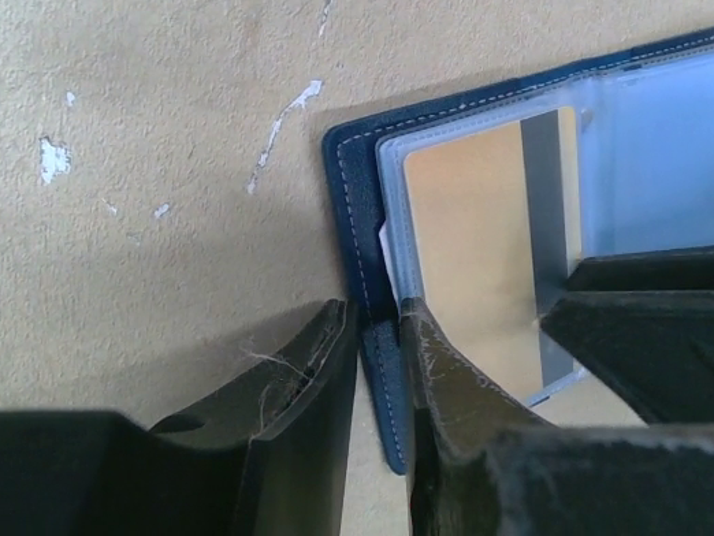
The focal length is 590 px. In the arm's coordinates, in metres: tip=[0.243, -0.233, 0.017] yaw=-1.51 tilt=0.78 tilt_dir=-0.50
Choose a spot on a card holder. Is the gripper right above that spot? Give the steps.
Card holder: pixel (609, 156)
Spot straight below the gripper: (368, 307)
Gap right in the picture ≈ 0.077 m
Gap up in the picture ≈ 0.036 m
Picture right, in the arm's axes = (cos(yaw), sin(yaw)) = (cos(-1.51), sin(-1.51)) = (0.061, -0.998)
Picture up, in the arm's axes = (-sin(yaw), cos(yaw)) = (0.998, 0.061)
Move = gap right · picture right + gap up · picture up = 0.077 · (0.061, -0.998) + 0.036 · (0.998, 0.061) = (0.041, -0.075) m
Target = tip + move = (0.243, -0.233) + (0.041, -0.075) = (0.284, -0.308) m
Length of the move = √(0.041² + (-0.075)²) = 0.085 m
Lined up (within 0.02 m)? 0.085 ≥ 0.02, so no
